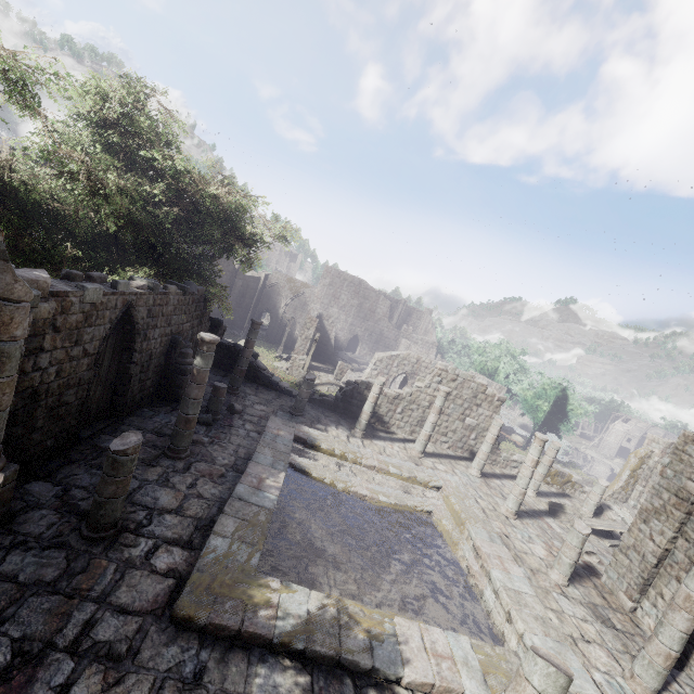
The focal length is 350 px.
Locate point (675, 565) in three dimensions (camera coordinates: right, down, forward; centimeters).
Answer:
(1084, 722, 1147)

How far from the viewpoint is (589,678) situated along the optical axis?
818 centimetres

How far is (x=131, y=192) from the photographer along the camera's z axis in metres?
11.9

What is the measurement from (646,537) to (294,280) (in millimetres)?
44600

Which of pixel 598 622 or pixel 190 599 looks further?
pixel 598 622

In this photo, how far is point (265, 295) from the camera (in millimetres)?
49562

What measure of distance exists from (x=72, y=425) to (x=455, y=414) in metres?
18.5

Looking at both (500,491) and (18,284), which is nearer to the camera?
(18,284)

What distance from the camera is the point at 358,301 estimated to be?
51.5 metres

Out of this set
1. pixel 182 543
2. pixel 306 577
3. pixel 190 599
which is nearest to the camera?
pixel 190 599

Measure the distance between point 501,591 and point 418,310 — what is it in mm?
54153

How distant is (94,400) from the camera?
34.2 feet

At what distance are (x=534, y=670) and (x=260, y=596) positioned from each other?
502 centimetres

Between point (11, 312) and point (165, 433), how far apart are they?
7316 millimetres

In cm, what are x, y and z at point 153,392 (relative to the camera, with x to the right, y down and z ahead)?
(-772, 179, 1384)

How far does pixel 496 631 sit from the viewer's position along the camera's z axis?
930 cm

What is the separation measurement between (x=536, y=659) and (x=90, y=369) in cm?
1087

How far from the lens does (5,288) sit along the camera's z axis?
17.7 feet

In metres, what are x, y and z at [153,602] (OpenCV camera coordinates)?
(-3.63, 4.79, 6.51)

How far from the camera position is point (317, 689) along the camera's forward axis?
20.0 feet

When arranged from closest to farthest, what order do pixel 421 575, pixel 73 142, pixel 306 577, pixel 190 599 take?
pixel 190 599 → pixel 306 577 → pixel 421 575 → pixel 73 142

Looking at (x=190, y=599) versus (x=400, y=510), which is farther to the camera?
(x=400, y=510)

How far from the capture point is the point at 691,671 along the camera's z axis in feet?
33.5
